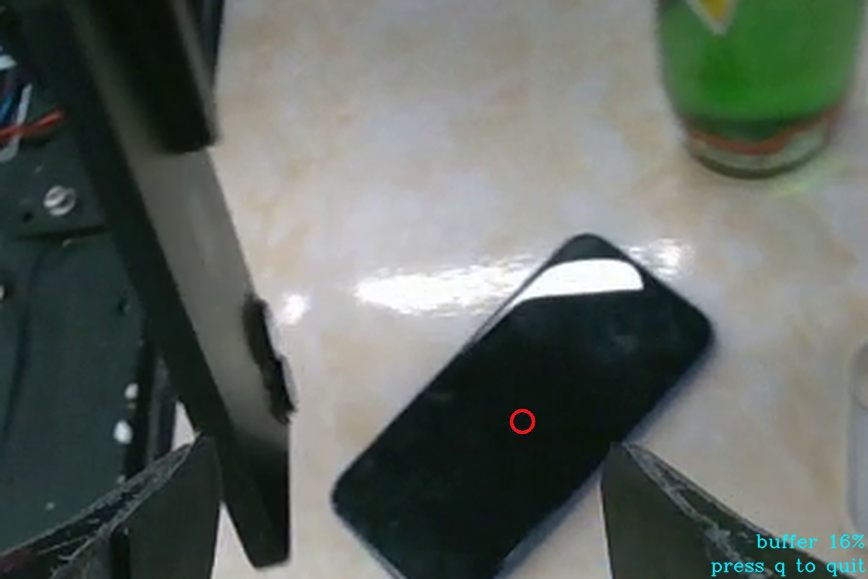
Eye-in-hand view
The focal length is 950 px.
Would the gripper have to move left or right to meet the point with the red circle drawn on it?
right
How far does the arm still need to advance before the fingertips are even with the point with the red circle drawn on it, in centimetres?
12.1 centimeters
